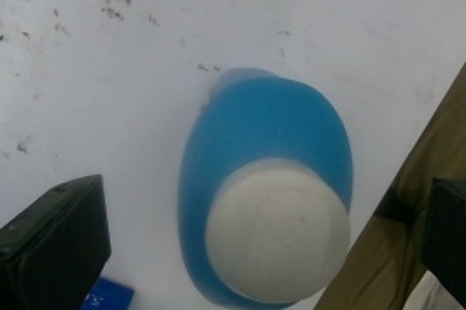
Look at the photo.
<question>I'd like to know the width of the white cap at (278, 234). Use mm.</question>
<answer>31 mm</answer>
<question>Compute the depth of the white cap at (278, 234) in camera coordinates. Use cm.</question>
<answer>7.7 cm</answer>
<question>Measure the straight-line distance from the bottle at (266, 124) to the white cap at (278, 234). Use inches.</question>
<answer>1.3 in</answer>
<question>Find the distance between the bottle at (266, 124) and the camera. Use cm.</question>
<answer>9.6 cm</answer>
